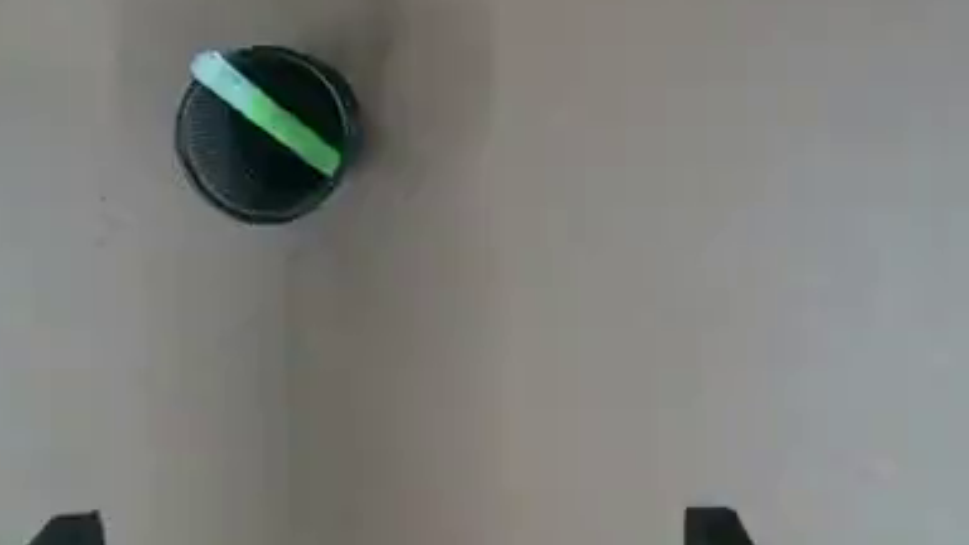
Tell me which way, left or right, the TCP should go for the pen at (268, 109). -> The answer is left.
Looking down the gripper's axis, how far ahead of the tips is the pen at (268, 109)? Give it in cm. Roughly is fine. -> 36 cm in the pointing direction.
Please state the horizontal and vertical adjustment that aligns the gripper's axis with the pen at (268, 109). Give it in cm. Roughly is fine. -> You'd move 9 cm left and 5 cm up.
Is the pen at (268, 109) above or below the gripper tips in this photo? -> In the photo, the pen at (268, 109) is above the gripper tips.
